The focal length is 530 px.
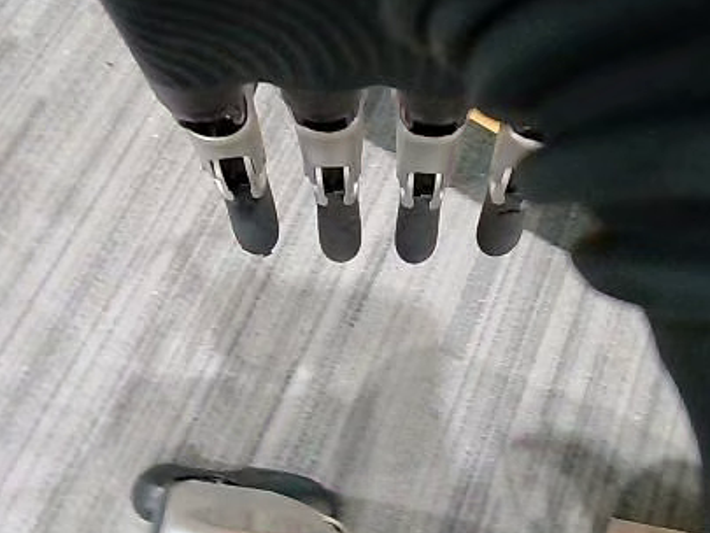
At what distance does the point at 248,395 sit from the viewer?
0.499 m

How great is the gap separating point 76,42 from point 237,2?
1.948 feet

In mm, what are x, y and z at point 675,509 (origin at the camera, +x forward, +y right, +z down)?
(543, 355, 266)

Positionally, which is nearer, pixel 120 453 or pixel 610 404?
pixel 120 453

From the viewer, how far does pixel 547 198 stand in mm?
68

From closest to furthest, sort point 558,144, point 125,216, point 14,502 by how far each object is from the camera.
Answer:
1. point 558,144
2. point 14,502
3. point 125,216

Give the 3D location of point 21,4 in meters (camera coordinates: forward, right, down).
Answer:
(0.577, -0.327, -0.254)

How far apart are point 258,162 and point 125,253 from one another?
16.66 inches

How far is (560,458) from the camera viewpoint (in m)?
0.536

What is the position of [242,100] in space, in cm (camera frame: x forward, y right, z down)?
(11.0, -2.2, -3.2)

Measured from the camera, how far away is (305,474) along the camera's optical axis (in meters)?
0.485

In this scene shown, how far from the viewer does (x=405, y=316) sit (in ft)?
1.815

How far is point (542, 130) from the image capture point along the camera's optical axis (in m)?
0.065

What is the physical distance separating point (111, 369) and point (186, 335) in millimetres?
72

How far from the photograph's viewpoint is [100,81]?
56.7cm

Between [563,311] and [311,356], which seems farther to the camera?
[563,311]

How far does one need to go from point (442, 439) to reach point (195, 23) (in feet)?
1.643

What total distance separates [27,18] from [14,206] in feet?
0.641

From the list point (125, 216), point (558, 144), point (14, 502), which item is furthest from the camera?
point (125, 216)

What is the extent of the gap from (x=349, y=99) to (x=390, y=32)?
0.041m

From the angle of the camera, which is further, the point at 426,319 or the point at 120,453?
the point at 426,319

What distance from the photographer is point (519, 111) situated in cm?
6.4

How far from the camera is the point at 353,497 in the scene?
19.15 inches
